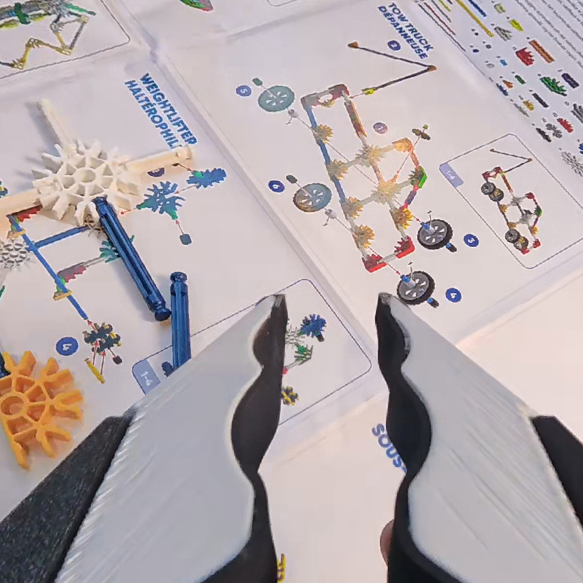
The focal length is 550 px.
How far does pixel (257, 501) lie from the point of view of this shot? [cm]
7.6cm
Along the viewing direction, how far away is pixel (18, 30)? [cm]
26.7cm
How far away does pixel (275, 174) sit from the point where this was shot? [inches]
9.6in
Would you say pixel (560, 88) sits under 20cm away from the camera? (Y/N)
N
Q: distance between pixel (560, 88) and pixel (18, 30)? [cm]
26.8cm
